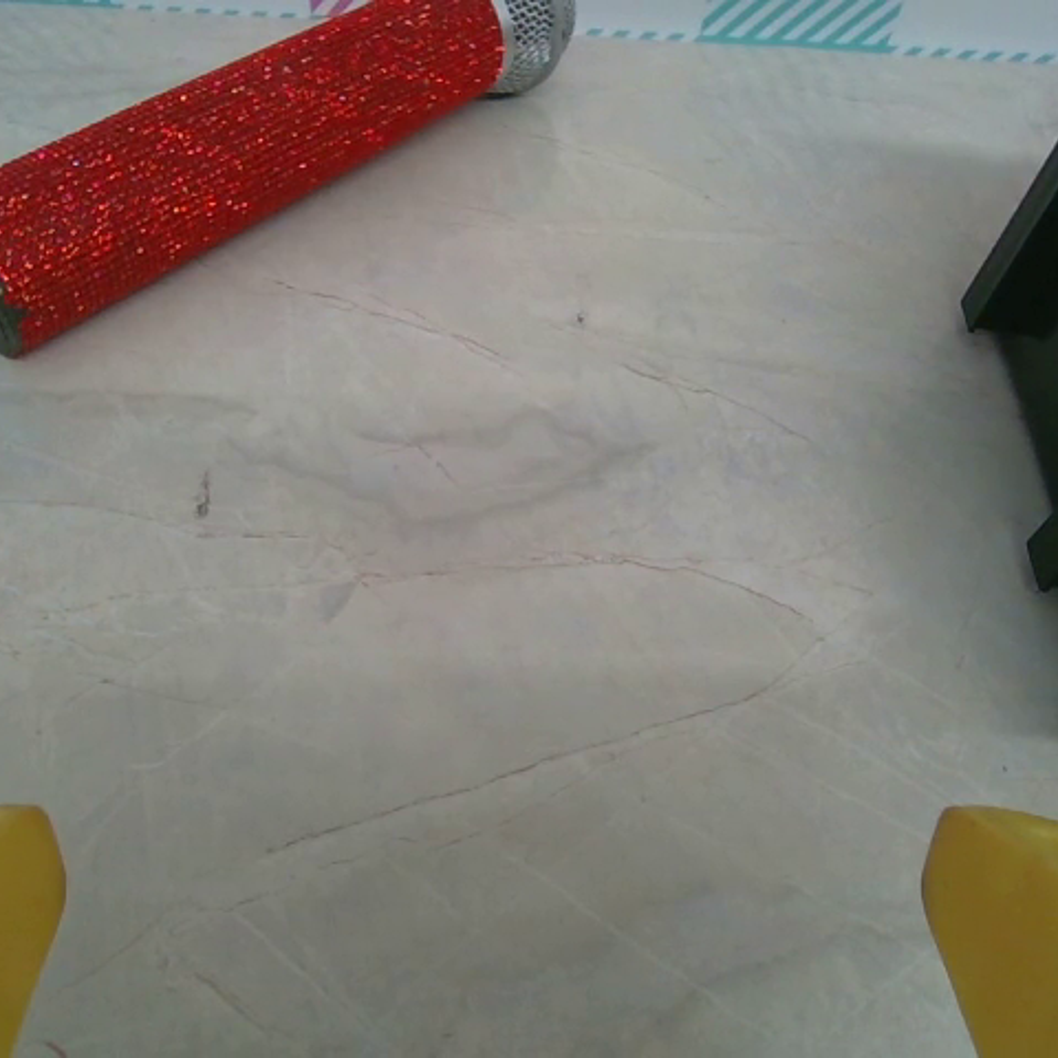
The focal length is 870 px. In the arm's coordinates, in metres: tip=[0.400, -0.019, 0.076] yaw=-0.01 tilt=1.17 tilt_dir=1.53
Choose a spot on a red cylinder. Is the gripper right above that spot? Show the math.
Red cylinder: at (214, 155)
Where the gripper would land: (466, 994)
Error right in the picture ≈ -0.070 m
Error up in the picture ≈ 0.190 m
Picture right, in the arm's axes = (cos(yaw), sin(yaw)) = (cos(-0.01), sin(-0.01)) = (1.000, -0.010)
Picture up, in the arm's axes = (-sin(yaw), cos(yaw)) = (0.010, 1.000)
Move = error right × picture right + error up × picture up = -0.070 × (1.000, -0.010) + 0.190 × (0.010, 1.000) = (-0.068, 0.191) m
Goal = tip + move = (0.400, -0.019) + (-0.068, 0.191) = (0.332, 0.172) m
Length of the move = √((-0.068)² + 0.191²) = 0.203 m
Lined up (within 0.02 m)? 0.203 ≥ 0.02, so no
